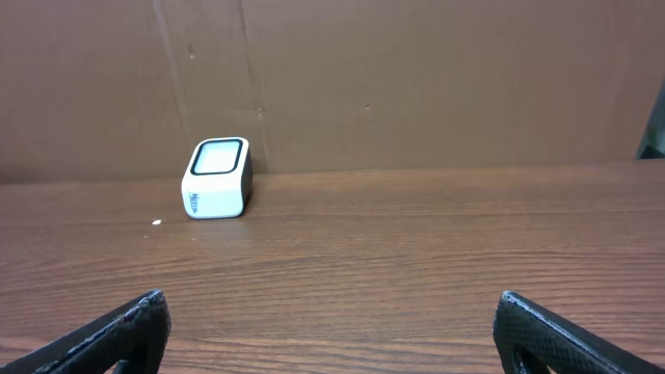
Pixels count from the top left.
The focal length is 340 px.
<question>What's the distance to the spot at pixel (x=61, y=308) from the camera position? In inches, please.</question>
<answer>14.1 inches</answer>
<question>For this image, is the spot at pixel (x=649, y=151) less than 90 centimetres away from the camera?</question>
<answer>Yes</answer>
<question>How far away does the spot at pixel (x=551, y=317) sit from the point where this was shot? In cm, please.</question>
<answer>7.5 centimetres</answer>
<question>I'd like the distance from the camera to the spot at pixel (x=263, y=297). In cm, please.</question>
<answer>35.2 centimetres</answer>
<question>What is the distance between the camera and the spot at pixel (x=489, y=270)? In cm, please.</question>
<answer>36.8 centimetres</answer>
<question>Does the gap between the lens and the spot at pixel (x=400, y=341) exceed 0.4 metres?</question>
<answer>No</answer>
